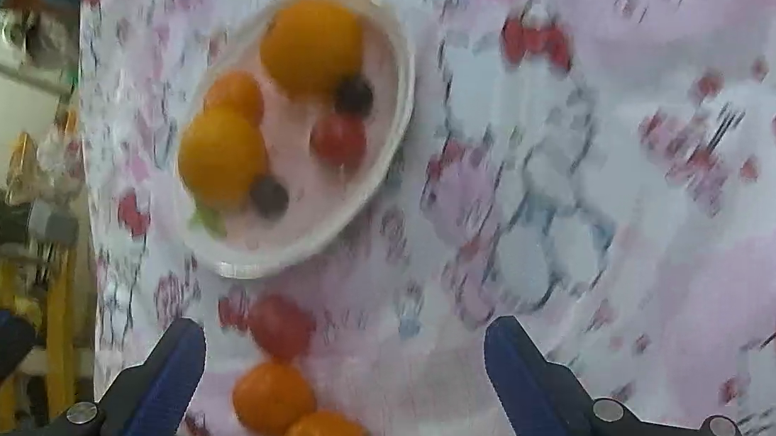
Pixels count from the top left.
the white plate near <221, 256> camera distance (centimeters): 26
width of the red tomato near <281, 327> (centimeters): 4
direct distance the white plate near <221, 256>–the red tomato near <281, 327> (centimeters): 6
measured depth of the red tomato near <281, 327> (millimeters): 222
